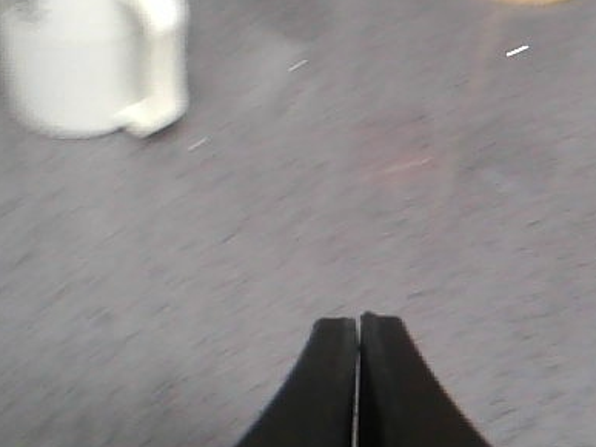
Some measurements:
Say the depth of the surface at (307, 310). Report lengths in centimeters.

32.7

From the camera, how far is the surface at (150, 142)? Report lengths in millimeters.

401

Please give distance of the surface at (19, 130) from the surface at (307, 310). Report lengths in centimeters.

18.3

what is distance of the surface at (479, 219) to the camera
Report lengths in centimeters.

37.7

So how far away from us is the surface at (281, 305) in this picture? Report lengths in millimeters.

328

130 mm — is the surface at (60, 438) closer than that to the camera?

no

